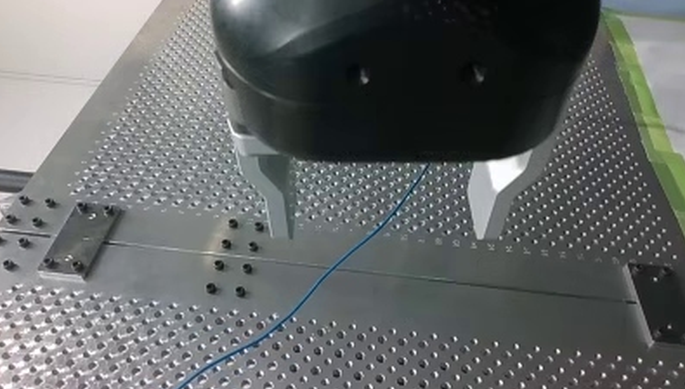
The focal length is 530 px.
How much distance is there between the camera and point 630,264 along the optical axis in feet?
1.932

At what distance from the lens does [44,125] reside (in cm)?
181.2

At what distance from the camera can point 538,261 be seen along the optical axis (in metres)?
0.590

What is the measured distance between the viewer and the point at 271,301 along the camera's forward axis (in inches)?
21.04

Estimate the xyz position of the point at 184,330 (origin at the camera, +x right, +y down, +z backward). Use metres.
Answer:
(-0.152, 0.131, -0.506)

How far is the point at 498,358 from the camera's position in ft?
1.652

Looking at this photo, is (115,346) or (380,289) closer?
(115,346)

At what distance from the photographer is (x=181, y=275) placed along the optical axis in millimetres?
552

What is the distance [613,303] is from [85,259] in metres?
0.557

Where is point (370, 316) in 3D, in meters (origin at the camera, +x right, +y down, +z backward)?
(0.028, 0.124, -0.528)

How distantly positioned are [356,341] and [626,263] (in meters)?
0.327

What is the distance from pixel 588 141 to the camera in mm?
750

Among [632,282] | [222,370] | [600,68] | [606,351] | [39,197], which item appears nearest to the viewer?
[222,370]

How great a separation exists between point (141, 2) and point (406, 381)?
1623mm

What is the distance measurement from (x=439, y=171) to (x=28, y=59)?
183.7 cm

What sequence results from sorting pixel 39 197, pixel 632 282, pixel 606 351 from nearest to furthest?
pixel 606 351 < pixel 632 282 < pixel 39 197

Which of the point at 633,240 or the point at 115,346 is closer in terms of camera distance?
the point at 115,346

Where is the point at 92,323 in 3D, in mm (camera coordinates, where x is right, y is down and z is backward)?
(-241, 125, -507)

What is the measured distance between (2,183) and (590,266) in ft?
2.366

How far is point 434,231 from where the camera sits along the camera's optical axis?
0.613 m

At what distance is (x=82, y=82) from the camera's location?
1.979 m

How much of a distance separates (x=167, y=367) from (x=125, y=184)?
255 millimetres

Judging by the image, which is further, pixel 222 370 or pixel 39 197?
pixel 39 197
